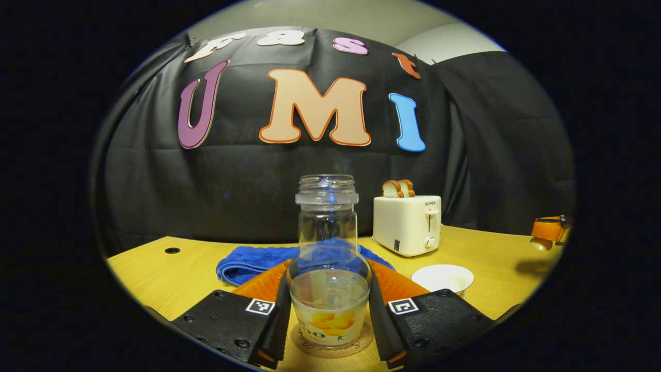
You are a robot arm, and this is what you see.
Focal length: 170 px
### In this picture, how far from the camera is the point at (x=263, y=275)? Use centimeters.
About 9.8 cm.

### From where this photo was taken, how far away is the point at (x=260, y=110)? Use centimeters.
About 40.7 cm.

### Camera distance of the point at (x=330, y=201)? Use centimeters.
About 9.2 cm.

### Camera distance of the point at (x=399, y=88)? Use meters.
About 0.589 m.

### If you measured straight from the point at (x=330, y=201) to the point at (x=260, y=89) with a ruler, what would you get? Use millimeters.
About 526 mm.

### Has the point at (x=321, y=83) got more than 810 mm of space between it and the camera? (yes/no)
No.

